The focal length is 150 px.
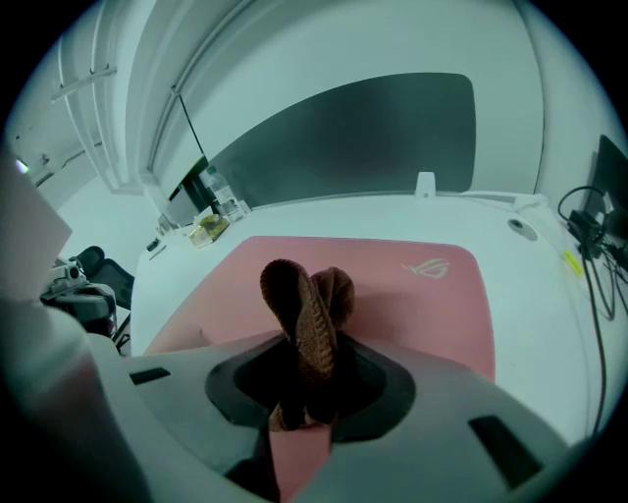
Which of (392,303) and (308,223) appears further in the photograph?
(308,223)

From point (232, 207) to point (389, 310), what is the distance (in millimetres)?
568

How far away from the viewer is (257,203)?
0.525 m

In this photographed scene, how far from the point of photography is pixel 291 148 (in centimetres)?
32.8

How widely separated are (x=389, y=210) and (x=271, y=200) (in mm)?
381

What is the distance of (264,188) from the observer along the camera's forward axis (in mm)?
458

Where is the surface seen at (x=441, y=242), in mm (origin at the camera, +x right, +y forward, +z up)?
(182, 173, 18)

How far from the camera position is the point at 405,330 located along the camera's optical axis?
0.113 metres

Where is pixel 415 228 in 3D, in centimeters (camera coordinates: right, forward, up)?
(16.6, 21.1, 4.3)

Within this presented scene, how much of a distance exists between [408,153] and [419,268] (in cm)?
24.4

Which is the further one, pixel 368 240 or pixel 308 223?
pixel 308 223

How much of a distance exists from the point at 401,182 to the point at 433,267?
0.228 meters

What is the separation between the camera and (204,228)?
1.383 feet

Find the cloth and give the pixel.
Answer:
[301,312]

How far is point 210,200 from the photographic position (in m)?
1.572

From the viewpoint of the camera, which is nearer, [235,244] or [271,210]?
[235,244]

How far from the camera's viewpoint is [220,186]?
442mm

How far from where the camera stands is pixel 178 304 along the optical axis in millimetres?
245
